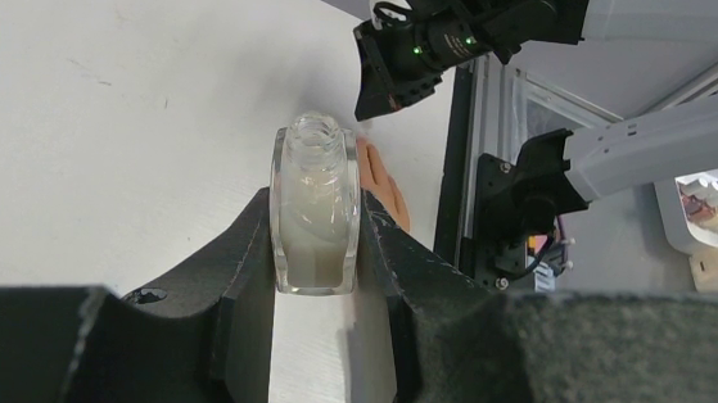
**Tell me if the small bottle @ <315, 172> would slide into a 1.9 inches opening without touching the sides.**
Yep

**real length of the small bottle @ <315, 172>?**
Approximately 1.8 inches

